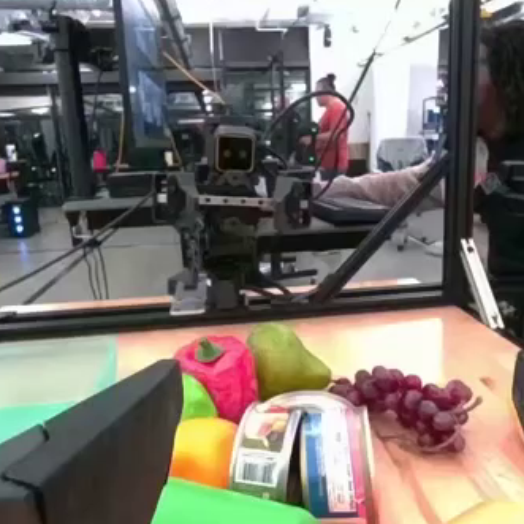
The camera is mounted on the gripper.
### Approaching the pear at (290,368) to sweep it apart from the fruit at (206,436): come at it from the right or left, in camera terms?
left

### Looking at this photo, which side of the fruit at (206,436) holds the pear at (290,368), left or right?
right

